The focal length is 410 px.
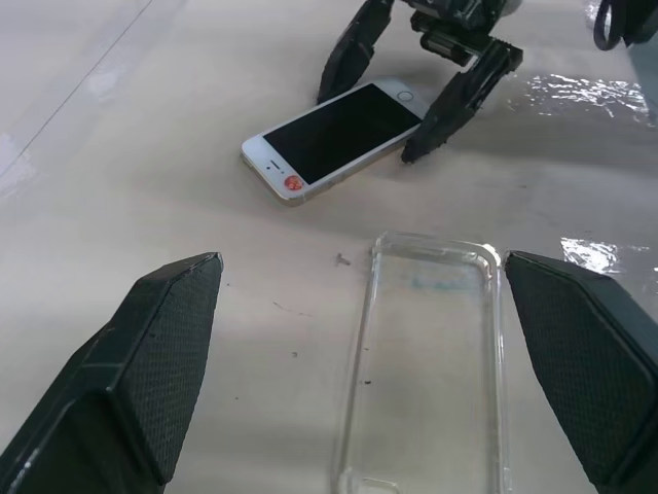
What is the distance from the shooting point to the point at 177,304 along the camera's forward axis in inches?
2.92

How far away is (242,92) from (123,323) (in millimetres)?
228

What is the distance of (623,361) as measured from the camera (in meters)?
0.060

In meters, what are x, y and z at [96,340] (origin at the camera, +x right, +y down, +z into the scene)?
(-0.036, 0.014, 0.062)

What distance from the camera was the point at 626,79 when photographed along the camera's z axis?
278 millimetres

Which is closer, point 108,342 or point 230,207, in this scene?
point 108,342

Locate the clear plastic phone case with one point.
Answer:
(433, 360)

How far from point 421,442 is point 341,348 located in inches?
1.86

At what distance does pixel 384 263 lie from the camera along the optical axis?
197 millimetres

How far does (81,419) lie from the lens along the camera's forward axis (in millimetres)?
54

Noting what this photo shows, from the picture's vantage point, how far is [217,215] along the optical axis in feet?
0.687

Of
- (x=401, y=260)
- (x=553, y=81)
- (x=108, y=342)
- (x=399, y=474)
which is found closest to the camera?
(x=108, y=342)

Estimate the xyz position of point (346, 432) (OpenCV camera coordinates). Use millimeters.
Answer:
(7, 71, 155)

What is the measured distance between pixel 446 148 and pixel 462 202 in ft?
0.132

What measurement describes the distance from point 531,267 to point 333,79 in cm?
19.9

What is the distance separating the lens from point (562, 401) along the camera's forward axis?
0.250ft

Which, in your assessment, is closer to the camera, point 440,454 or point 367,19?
point 440,454

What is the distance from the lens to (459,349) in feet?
0.572
